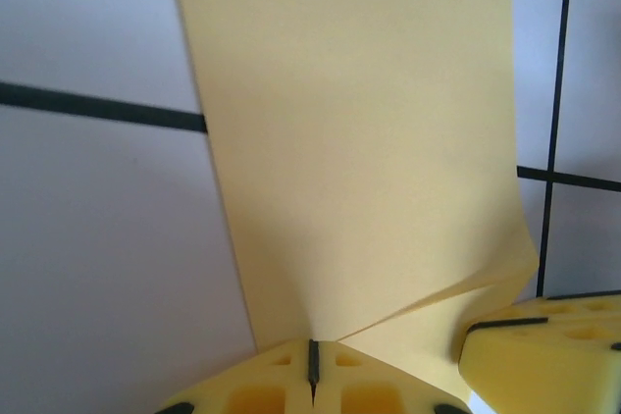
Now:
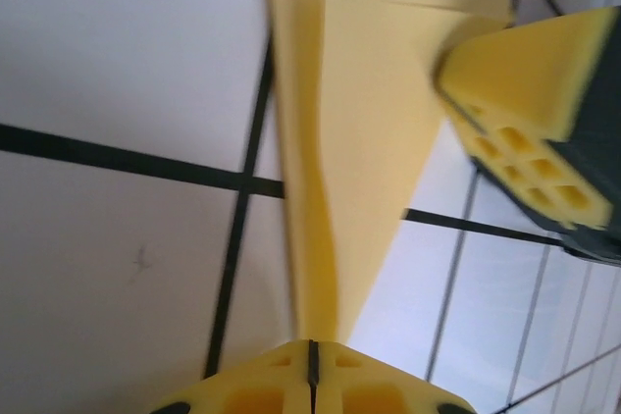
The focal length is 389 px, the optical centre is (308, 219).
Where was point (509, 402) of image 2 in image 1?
out of view
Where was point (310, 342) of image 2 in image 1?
on the gripper
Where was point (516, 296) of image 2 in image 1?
out of view
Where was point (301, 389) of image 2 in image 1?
on the gripper
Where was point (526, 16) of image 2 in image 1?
[564, 217]
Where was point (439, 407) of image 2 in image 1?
on the gripper
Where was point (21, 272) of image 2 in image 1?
out of view
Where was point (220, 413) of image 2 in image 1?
on the gripper
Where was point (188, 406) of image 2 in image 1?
on the gripper
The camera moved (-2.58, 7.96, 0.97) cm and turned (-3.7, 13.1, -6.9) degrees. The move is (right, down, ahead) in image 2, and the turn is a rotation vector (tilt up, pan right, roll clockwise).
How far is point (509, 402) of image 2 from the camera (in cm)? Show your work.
In image 1: out of view, so can't triangulate
Depth by eye ≈ 22.5 cm
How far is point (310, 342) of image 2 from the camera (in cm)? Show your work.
In image 1: it moves with the camera, so can't triangulate
Depth by eye ≈ 8.8 cm
